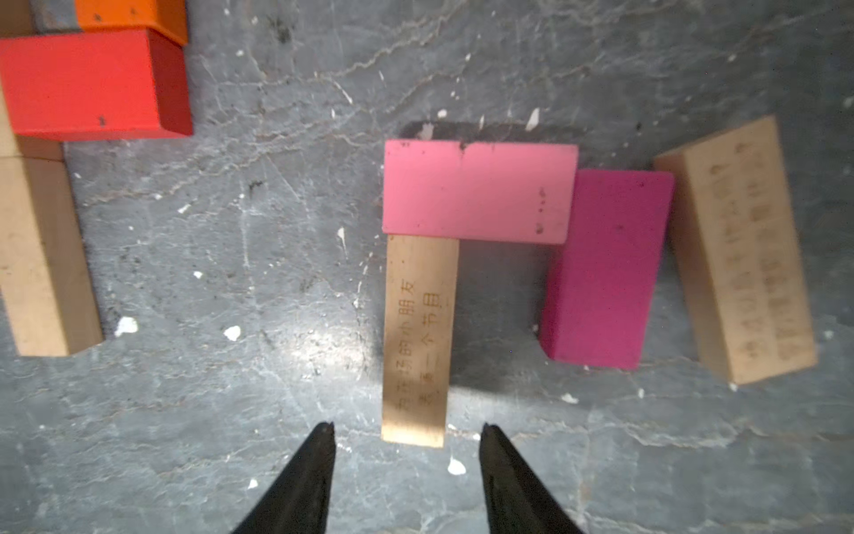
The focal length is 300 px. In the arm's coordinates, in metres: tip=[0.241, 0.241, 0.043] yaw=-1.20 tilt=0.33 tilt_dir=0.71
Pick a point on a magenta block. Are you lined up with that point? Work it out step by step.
Magenta block: at (605, 268)
Going straight down, the gripper lands at: (418, 405)
Gap right in the image: about 0.060 m
Gap up in the image: about 0.051 m
Image right, in the arm's axes = (cos(yaw), sin(yaw)) = (cos(-1.20), sin(-1.20)) = (0.362, -0.932)
Image up, in the arm's axes = (-sin(yaw), cos(yaw)) = (0.932, 0.362)
Move = gap right * image right + gap up * image up = 0.060 * (0.362, -0.932) + 0.051 * (0.932, 0.362) = (0.069, -0.037) m
New position = tip + move = (0.241, 0.241) + (0.069, -0.037) = (0.310, 0.204) m
Length of the move = sqrt(0.069^2 + (-0.037)^2) = 0.078 m
Lined up (within 0.02 m)? 0.078 >= 0.02, so no
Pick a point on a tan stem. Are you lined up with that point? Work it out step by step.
Tan stem: at (415, 342)
Going straight down, the gripper lands at: (418, 405)
Gap right in the image: about -0.002 m
Gap up in the image: about 0.023 m
Image right, in the arm's axes = (cos(yaw), sin(yaw)) = (cos(-1.20), sin(-1.20)) = (0.362, -0.932)
Image up, in the arm's axes = (-sin(yaw), cos(yaw)) = (0.932, 0.362)
Move = gap right * image right + gap up * image up = -0.002 * (0.362, -0.932) + 0.023 * (0.932, 0.362) = (0.021, 0.010) m
New position = tip + move = (0.241, 0.241) + (0.021, 0.010) = (0.262, 0.251) m
Length of the move = sqrt(0.021^2 + 0.010^2) = 0.023 m
Lined up (within 0.02 m)? 0.023 >= 0.02, so no
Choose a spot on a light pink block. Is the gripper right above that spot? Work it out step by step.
Light pink block: at (478, 192)
Going straight down, the gripper lands at: (418, 405)
Gap right in the image: about 0.018 m
Gap up in the image: about 0.072 m
Image right, in the arm's axes = (cos(yaw), sin(yaw)) = (cos(-1.20), sin(-1.20)) = (0.362, -0.932)
Image up, in the arm's axes = (-sin(yaw), cos(yaw)) = (0.932, 0.362)
Move = gap right * image right + gap up * image up = 0.018 * (0.362, -0.932) + 0.072 * (0.932, 0.362) = (0.074, 0.009) m
New position = tip + move = (0.241, 0.241) + (0.074, 0.009) = (0.315, 0.250) m
Length of the move = sqrt(0.074^2 + 0.009^2) = 0.075 m
Lined up (within 0.02 m)? 0.075 >= 0.02, so no
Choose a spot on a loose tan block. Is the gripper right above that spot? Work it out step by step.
Loose tan block: at (740, 249)
Going straight down, the gripper lands at: (418, 405)
Gap right in the image: about 0.099 m
Gap up in the image: about 0.057 m
Image right, in the arm's axes = (cos(yaw), sin(yaw)) = (cos(-1.20), sin(-1.20)) = (0.362, -0.932)
Image up, in the arm's axes = (-sin(yaw), cos(yaw)) = (0.932, 0.362)
Move = gap right * image right + gap up * image up = 0.099 * (0.362, -0.932) + 0.057 * (0.932, 0.362) = (0.089, -0.072) m
New position = tip + move = (0.241, 0.241) + (0.089, -0.072) = (0.330, 0.169) m
Length of the move = sqrt(0.089^2 + (-0.072)^2) = 0.114 m
Lined up (within 0.02 m)? 0.114 >= 0.02, so no
